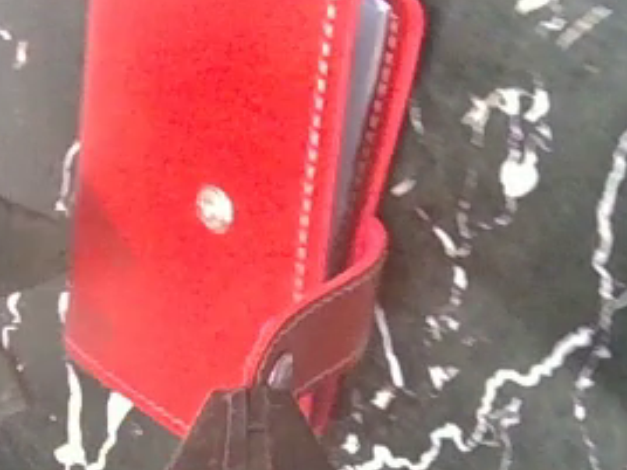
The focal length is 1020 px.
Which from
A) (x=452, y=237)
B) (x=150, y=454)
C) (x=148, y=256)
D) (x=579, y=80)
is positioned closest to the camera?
(x=579, y=80)

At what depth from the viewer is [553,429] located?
0.179 metres

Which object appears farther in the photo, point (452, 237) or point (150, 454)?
point (150, 454)

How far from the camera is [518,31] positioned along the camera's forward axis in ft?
0.553

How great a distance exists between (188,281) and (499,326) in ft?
0.198

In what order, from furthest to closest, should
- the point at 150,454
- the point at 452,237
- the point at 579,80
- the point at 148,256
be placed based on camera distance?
the point at 150,454 → the point at 148,256 → the point at 452,237 → the point at 579,80

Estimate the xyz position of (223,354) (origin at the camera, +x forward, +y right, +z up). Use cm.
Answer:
(19.5, -1.8, -2.3)

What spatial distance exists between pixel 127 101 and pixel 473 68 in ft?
0.225

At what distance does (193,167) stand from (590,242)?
0.073 meters

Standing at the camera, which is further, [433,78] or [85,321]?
[85,321]

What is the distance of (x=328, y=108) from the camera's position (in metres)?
0.167

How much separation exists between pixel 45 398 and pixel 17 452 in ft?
0.090

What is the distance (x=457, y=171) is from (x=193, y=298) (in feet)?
0.186

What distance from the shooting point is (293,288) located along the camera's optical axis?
18.0 centimetres

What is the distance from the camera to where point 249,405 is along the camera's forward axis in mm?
133

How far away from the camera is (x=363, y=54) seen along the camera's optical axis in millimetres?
170

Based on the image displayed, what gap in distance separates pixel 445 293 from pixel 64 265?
0.322 ft

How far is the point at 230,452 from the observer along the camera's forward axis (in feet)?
0.371

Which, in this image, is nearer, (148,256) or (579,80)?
(579,80)

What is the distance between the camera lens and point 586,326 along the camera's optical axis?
172 millimetres

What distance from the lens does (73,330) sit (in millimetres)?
228

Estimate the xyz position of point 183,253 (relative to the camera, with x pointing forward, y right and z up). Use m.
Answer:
(0.197, -0.026, -0.004)

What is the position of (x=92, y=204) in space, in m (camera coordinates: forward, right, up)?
(0.214, -0.047, 0.006)
